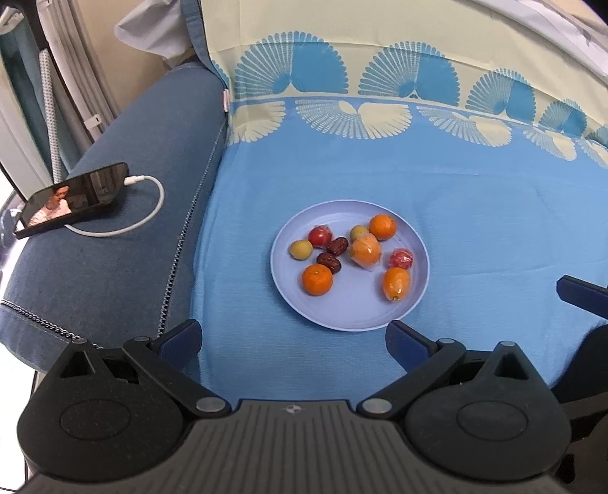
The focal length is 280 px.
Operator: Confirm or deny: the pale blue plate is wider than 10 centimeters. Yes or no?
Robot: yes
Operator: How wide is the small orange fruit located at (317,278), for grasping purposes?
Robot: 3.6 centimeters
Operator: distance from camera to the yellow-green fruit located at (300,249)?
Robot: 35.7 centimeters
